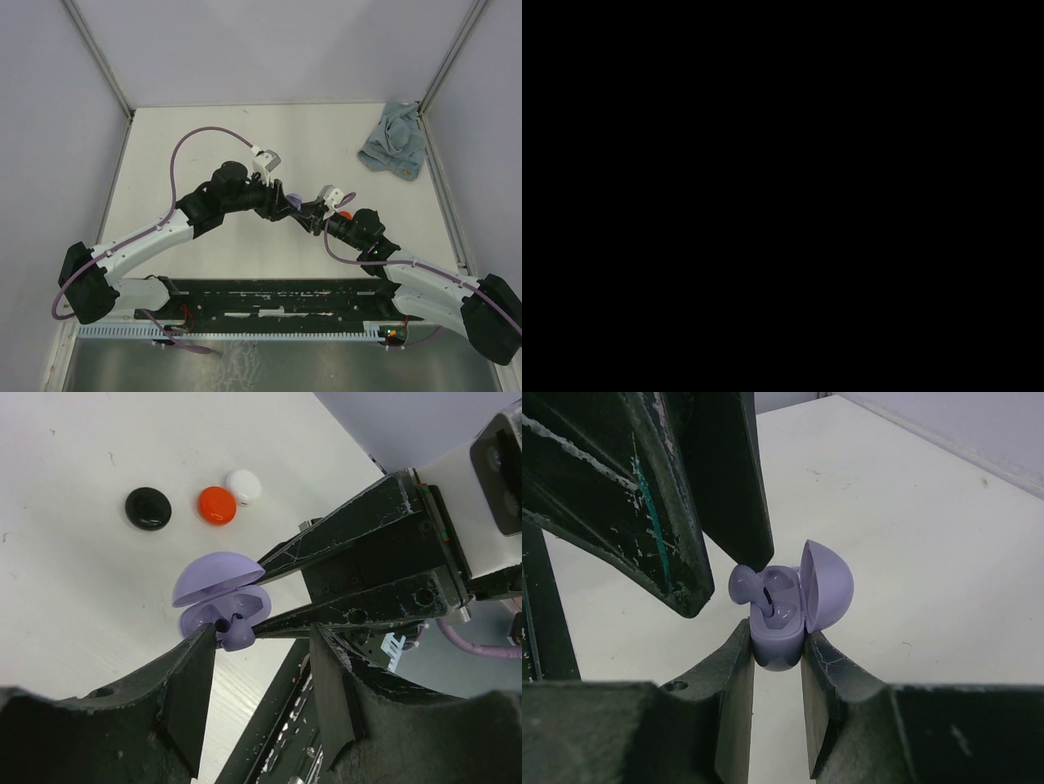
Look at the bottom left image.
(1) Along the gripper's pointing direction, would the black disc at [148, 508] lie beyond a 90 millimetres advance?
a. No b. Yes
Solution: b
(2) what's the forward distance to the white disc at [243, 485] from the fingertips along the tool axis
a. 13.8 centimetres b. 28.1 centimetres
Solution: b
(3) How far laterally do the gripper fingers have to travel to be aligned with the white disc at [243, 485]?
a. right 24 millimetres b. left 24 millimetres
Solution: b
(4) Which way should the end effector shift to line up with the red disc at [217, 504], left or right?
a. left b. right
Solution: a
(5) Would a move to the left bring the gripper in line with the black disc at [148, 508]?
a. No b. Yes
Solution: b
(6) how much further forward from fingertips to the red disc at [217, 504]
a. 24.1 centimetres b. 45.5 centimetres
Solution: a
